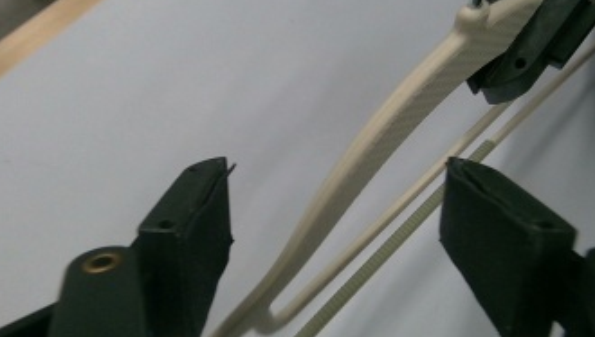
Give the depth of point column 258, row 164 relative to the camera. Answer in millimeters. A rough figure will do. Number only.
272
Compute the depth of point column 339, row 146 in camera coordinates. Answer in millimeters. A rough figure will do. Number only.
273
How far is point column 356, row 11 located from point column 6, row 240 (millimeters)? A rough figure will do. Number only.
332
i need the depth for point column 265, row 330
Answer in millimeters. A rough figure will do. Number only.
208
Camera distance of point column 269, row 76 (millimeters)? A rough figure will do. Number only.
323
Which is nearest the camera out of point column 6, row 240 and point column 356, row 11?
point column 6, row 240
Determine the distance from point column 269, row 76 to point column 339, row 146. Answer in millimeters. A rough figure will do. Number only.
94
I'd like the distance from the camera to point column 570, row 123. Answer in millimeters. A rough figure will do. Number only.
263
